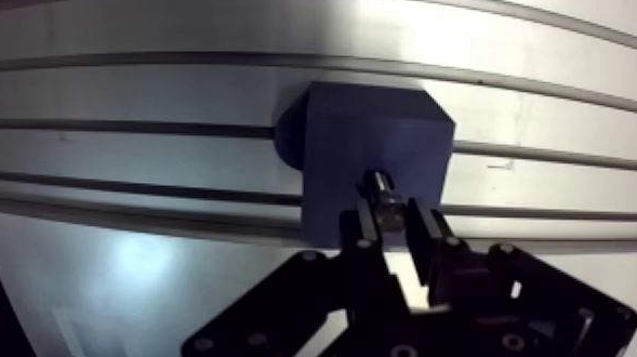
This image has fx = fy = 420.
The depth at the block at pixel (347, 141) is two hundred five millimetres.
Along the depth axis, the point at (312, 0) lies beyond the bolt at pixel (382, 197) by fifty-three millimetres.
From the viewpoint of this photo, the desk at pixel (132, 88) is two hundred sixty-three millimetres away.
The range from the camera to the point at (432, 194) is two hundred sixteen millimetres.
The image puts the point at (137, 173) at a depth of two hundred ninety-one millimetres.
Of the two, the point at (406, 66) and the point at (305, 258), the farther is the point at (406, 66).
The point at (390, 145) is at a depth of two hundred six millimetres.
From the viewpoint of this photo, the point at (181, 38) is two hundred forty-eight millimetres away.
